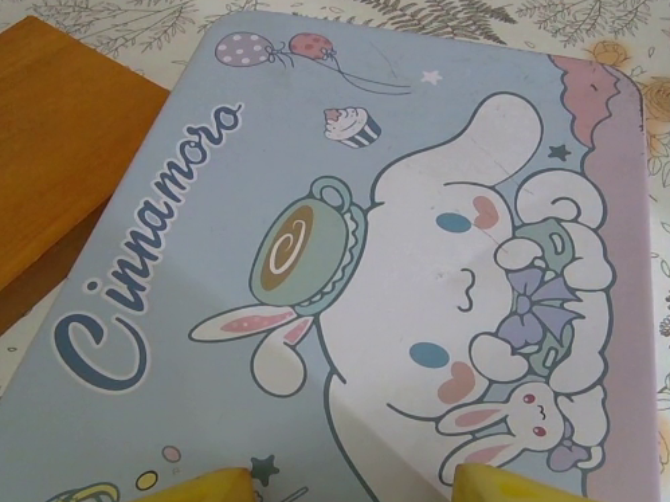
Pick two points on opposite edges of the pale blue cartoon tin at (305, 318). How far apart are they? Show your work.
Physical span ≈ 13.6 cm
Endpoints: (48, 314), (653, 324)
Apparent span = √((653 - 48)² + (324 - 314)²) = 605 px
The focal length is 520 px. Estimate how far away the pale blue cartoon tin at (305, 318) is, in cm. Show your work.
Depth = focal length · physical span / apparent span = 520 · 13.6 / 605 = 11.7 cm
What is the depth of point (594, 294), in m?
0.118
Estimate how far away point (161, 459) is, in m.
0.103
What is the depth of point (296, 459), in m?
0.103
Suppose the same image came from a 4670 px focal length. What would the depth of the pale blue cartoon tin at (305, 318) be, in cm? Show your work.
Depth = focal length · physical span / apparent span = 4670 · 13.6 / 605 = 105.0 cm
